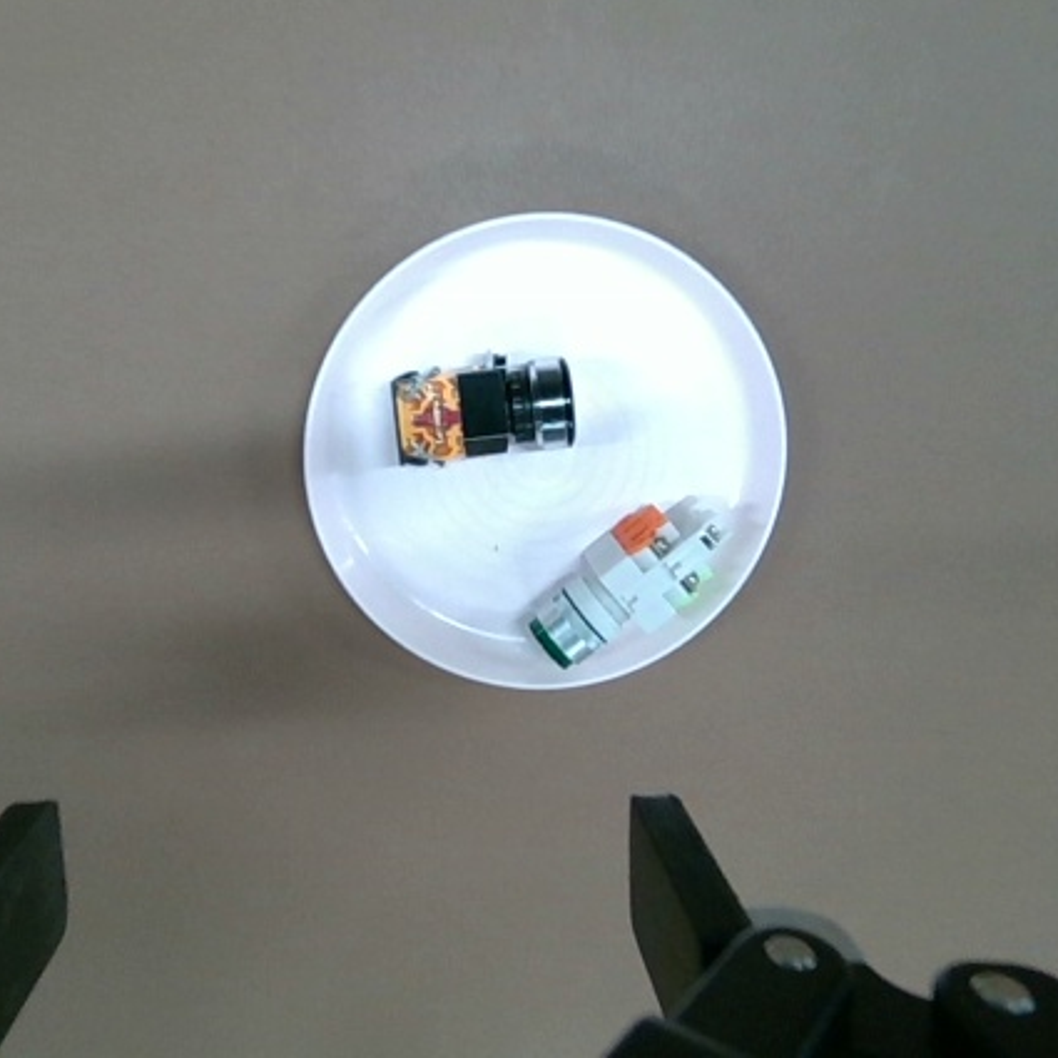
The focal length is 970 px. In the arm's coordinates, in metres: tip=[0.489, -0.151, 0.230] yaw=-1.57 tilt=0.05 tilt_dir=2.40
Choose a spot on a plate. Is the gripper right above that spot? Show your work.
Plate: at (444, 553)
Spot straight below the gripper: (394, 528)
Offset right in the picture ≈ 0.020 m
Offset up in the picture ≈ -0.011 m
Picture right, in the arm's axes = (cos(yaw), sin(yaw)) = (cos(-1.57), sin(-1.57)) = (0.001, -1.000)
Picture up, in the arm's axes = (-sin(yaw), cos(yaw)) = (1.000, 0.001)
Move = offset right * picture right + offset up * picture up = 0.020 * (0.001, -1.000) + (-0.011) * (1.000, 0.001) = (-0.011, -0.020) m
Target = tip + move = (0.489, -0.151) + (-0.011, -0.020) = (0.478, -0.171) m
Length of the move = sqrt((-0.011)^2 + (-0.020)^2) = 0.023 m
Lined up (within 0.02 m)? 0.023 >= 0.02, so no
